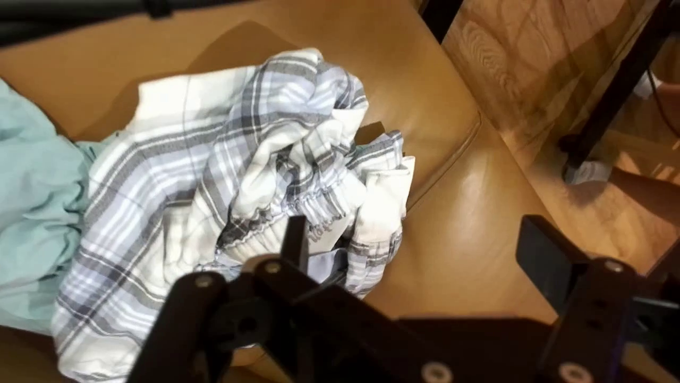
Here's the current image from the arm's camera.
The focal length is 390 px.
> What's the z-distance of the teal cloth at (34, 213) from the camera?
28.2 centimeters
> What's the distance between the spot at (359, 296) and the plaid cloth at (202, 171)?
21.1 centimeters
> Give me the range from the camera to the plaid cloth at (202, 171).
29.4 centimeters
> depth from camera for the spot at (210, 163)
29.0 centimeters
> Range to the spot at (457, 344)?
8.5 centimeters
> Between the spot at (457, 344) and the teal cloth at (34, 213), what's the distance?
31.7 centimeters
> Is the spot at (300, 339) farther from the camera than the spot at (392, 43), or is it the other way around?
the spot at (392, 43)
